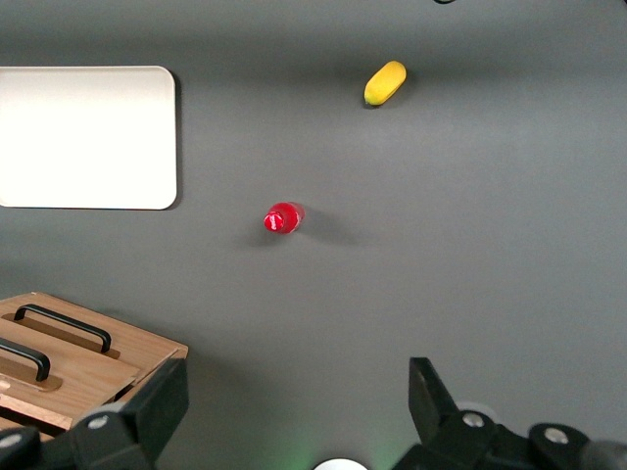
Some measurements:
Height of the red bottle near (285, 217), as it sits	18.5cm
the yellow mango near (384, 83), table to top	5.2cm
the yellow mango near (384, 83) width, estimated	4.3cm
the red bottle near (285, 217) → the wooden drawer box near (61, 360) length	38.6cm
